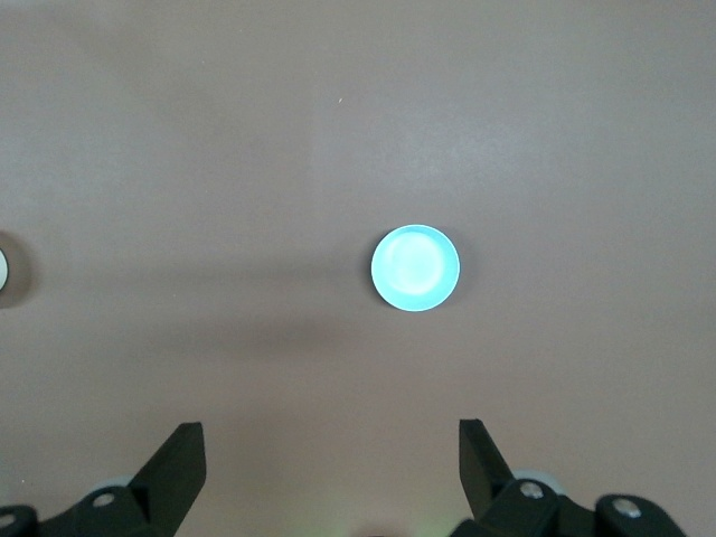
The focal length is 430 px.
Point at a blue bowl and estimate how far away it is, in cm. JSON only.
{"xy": [415, 269], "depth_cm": 62.8}
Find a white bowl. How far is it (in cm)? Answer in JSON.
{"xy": [3, 274], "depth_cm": 64.7}
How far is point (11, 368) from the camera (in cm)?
68.7
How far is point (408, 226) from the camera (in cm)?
59.9
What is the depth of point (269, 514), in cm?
71.4
